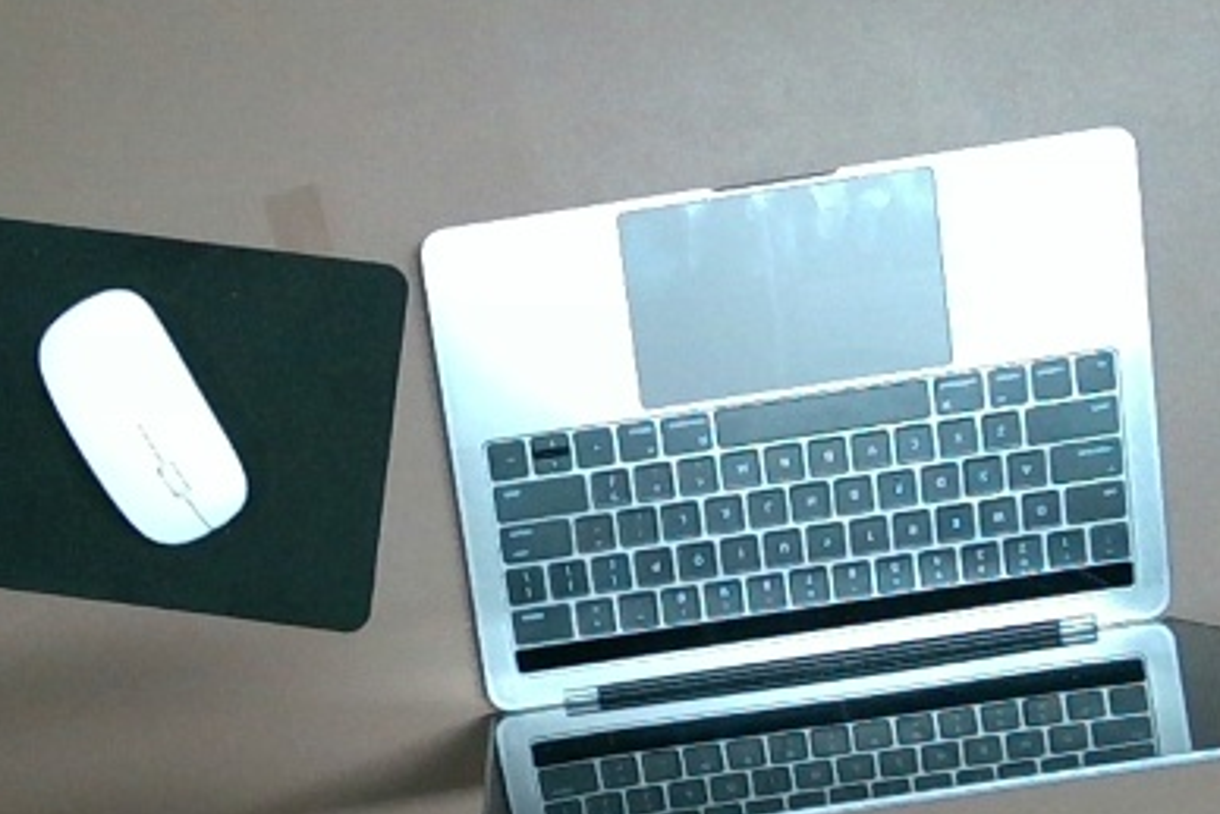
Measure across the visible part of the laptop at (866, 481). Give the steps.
Actual size ≈ 30.2 cm
Opposite edges: (464, 540), (1155, 439)
Size in the image = √((1155 − 464)² + (540 − 439)²) = 698 px
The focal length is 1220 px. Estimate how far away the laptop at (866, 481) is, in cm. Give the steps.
Distance from the camera = focal length × actual size ÷ size in the image = 1220 × 30.2 ÷ 698 = 52.8 cm
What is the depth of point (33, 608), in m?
0.55
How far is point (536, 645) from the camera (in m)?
0.54
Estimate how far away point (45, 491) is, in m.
0.54
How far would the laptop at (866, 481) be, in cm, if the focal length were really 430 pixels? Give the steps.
Distance from the camera = focal length × actual size ÷ size in the image = 430 × 30.2 ÷ 698 = 18.6 cm
